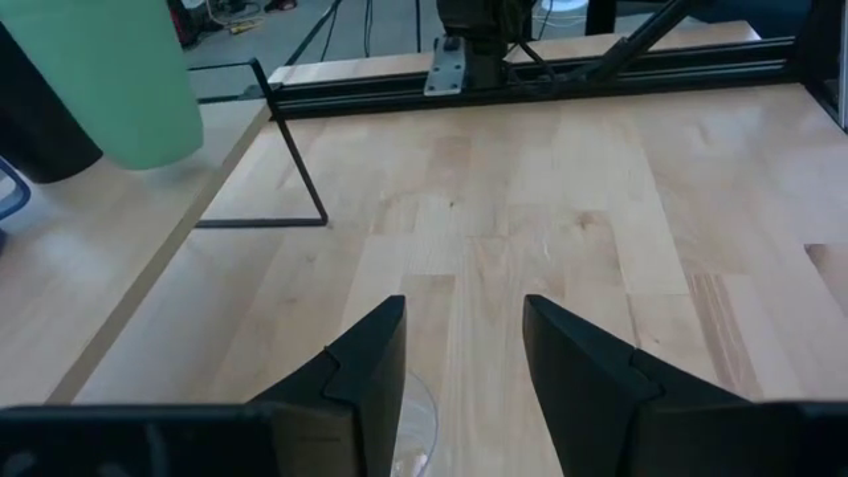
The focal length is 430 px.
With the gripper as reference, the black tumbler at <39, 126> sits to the left.
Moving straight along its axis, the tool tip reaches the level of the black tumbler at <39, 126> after 0.210 meters.
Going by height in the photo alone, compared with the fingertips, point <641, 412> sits lower.
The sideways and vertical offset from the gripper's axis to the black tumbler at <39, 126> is 0.283 meters left and 0.030 meters up.
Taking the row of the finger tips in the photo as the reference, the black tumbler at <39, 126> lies above it.
